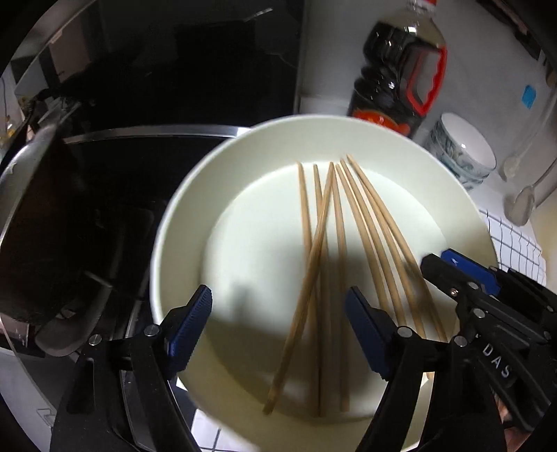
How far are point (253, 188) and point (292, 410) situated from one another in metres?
0.202

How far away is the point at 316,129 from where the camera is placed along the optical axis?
194 mm

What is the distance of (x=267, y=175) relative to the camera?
0.704 ft

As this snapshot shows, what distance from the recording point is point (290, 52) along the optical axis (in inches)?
6.83

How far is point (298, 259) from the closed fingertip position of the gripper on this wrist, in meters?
0.051

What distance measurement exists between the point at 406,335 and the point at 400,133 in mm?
224

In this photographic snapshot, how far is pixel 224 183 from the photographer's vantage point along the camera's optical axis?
17.9 centimetres

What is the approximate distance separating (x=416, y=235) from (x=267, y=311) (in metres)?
0.170

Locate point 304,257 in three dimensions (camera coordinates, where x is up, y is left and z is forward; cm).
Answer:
(-2.1, -2.1, 17.8)

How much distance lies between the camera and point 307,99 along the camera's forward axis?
29.3 centimetres

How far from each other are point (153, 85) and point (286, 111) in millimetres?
209

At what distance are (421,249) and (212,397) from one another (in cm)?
22.3

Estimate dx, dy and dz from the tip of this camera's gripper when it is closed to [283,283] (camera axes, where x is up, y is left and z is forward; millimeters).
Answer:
(-6, -4, 37)

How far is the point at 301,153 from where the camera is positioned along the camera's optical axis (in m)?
0.214

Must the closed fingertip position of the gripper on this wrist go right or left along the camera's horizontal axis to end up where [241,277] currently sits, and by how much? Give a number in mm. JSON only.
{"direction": "left", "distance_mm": 29}

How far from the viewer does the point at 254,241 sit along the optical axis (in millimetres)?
183

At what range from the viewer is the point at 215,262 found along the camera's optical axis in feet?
0.563

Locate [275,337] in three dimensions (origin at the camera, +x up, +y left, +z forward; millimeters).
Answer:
(-79, 3, 147)

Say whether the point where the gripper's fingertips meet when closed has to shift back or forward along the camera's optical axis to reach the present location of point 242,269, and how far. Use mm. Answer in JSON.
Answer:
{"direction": "forward", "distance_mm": 40}

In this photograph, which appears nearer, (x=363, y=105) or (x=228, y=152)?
(x=228, y=152)

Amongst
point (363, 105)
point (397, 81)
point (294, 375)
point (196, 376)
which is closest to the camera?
point (196, 376)

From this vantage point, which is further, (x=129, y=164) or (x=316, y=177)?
(x=129, y=164)

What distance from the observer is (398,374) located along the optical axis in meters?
0.049

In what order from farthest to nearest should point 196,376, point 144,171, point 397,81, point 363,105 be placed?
point 144,171, point 363,105, point 397,81, point 196,376

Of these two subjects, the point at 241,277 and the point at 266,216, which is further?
the point at 266,216

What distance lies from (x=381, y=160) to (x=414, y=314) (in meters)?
0.166

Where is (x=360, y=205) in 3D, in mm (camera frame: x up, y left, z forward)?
(27, -82, 204)
